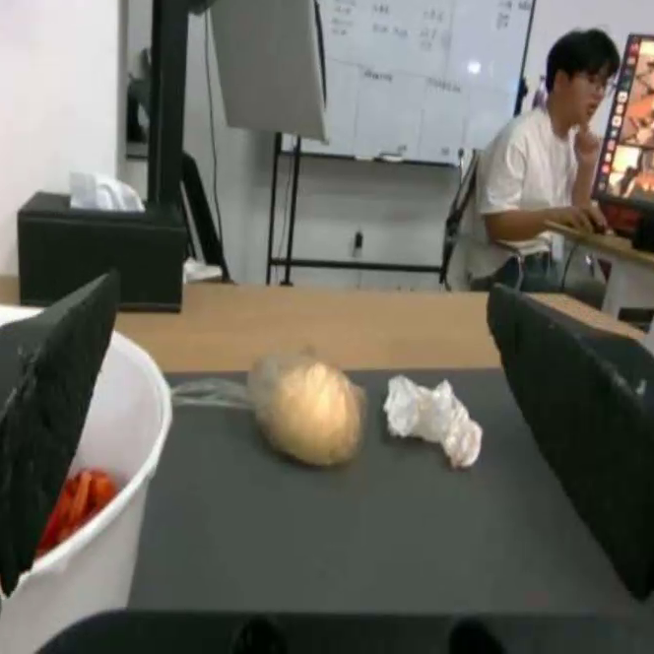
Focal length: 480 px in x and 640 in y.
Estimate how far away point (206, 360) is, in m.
0.53
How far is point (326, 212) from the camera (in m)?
3.19
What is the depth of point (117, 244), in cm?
60.4
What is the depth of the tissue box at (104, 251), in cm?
57.8
